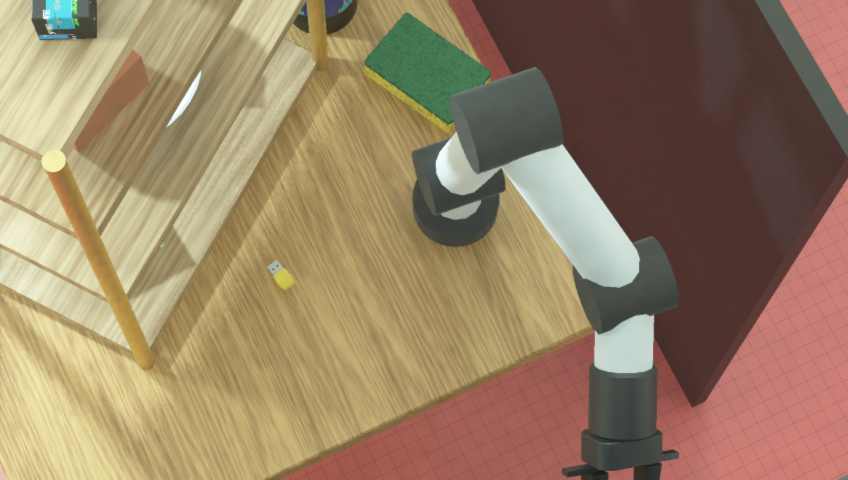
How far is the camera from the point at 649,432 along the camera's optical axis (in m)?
1.658

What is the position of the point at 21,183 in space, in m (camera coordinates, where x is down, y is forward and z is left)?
(-0.045, 1.541, 0.318)

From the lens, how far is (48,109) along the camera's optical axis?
54.05 inches

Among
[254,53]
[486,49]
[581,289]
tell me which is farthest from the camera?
[486,49]

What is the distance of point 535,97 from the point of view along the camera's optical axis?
58.82 inches

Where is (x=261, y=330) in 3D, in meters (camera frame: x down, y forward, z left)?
(0.088, 1.888, 0.157)

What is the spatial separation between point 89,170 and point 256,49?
279 mm

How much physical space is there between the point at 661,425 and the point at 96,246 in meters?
1.218

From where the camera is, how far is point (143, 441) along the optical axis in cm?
185.1

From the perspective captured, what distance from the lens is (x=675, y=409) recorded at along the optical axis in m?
2.579

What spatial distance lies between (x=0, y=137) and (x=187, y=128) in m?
0.382

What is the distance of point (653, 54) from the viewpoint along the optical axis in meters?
2.089

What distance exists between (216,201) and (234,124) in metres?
0.083

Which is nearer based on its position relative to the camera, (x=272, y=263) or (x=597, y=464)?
(x=597, y=464)

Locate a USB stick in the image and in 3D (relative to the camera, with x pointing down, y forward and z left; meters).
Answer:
[281, 275], at (0.034, 1.896, 0.138)

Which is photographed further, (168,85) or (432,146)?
(432,146)

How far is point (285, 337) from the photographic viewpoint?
1886mm

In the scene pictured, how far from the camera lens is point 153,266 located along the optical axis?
6.196ft
